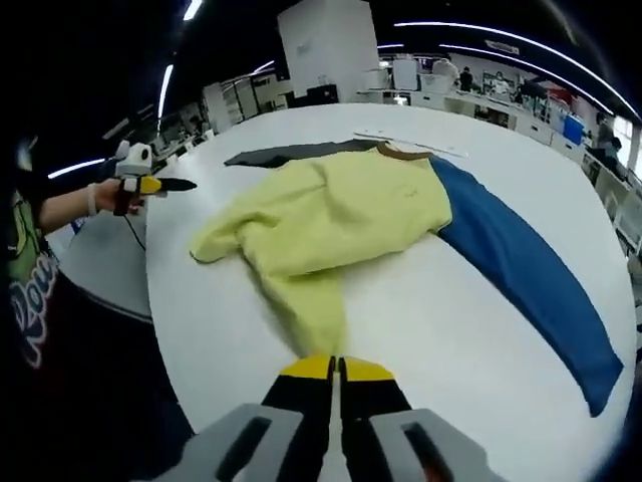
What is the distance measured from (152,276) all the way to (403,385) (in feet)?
1.186

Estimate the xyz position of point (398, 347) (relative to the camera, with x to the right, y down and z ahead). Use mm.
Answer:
(46, 64, 135)

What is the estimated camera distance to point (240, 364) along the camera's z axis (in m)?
0.143

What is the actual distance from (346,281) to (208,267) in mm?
173

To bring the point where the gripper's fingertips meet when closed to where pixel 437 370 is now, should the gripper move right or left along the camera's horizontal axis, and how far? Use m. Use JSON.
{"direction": "right", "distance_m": 0.060}

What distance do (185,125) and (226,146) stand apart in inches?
209.28

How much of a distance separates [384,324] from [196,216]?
1.241 feet

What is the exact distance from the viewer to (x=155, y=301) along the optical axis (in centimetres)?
20.6

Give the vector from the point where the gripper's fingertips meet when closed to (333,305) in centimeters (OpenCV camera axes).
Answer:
(-1.1, -1.6, 3.6)

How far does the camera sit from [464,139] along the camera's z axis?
41.3cm

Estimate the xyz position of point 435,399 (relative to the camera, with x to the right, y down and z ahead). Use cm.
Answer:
(6.7, 9.3, 10.3)

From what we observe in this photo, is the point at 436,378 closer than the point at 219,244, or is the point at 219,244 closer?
the point at 436,378

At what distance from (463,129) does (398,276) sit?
2.104ft

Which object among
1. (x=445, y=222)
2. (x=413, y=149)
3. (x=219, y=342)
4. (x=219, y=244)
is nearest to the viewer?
(x=219, y=342)

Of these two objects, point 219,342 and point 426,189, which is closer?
point 219,342

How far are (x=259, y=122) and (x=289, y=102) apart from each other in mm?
1994

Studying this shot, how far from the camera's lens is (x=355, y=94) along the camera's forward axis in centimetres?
215.0

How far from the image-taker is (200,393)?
0.125 m

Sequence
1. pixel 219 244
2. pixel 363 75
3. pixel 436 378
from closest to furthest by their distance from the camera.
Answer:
1. pixel 436 378
2. pixel 219 244
3. pixel 363 75

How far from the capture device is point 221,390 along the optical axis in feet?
0.418

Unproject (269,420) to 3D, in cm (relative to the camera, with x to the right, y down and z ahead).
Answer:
(-2.0, 5.1, 5.0)

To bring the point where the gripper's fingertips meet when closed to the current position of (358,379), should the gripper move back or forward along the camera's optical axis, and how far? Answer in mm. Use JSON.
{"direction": "back", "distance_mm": 47}

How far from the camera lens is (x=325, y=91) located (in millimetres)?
2044

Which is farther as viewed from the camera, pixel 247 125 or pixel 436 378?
pixel 247 125

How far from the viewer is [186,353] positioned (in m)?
0.152

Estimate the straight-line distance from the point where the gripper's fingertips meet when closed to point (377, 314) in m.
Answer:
0.038

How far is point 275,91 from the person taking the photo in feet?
13.458
